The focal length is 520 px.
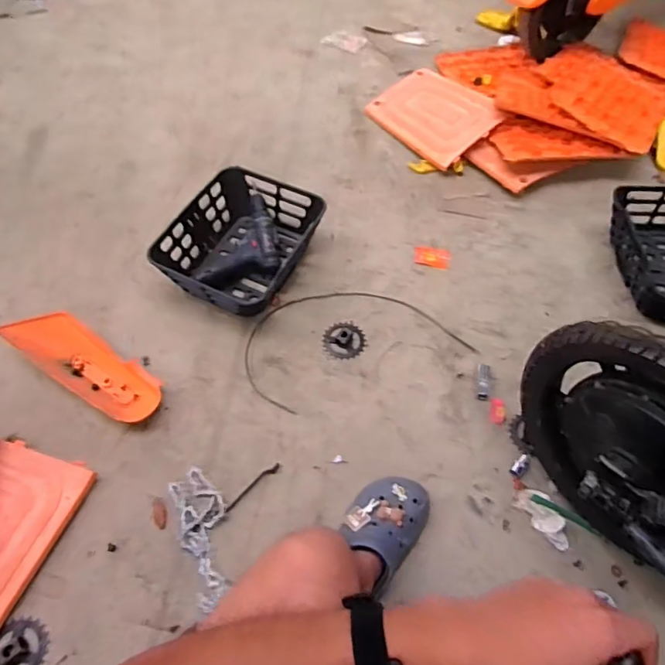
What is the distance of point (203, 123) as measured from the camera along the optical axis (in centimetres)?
137.1

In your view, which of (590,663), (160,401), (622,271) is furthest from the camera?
(622,271)

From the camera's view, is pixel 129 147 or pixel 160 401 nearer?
pixel 160 401

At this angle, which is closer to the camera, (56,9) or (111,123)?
(111,123)

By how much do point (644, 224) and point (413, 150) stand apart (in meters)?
0.581

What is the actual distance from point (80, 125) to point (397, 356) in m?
1.082

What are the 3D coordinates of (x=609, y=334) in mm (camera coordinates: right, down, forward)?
(353, 2, 658)

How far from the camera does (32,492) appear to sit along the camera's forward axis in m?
0.838

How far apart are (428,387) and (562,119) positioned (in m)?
0.820

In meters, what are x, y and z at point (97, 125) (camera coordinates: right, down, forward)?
(-0.632, -0.557, 1.392)

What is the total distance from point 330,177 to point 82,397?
2.498ft

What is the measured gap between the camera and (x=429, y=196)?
128.9 centimetres

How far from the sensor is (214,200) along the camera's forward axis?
3.727 feet

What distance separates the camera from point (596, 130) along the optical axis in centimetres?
127.9

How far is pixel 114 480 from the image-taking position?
2.889 feet

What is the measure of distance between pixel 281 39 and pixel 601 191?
1.067 m

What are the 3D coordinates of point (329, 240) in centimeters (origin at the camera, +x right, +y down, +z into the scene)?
(-0.6, -21.0, 118.3)

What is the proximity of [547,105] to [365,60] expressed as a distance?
565 millimetres

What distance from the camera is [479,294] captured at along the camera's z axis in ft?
3.644

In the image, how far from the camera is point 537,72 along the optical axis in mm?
1485

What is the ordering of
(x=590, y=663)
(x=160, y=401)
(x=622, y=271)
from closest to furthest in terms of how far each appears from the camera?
(x=590, y=663) → (x=160, y=401) → (x=622, y=271)

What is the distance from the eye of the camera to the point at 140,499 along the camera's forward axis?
87.3 centimetres

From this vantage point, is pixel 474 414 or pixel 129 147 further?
pixel 129 147
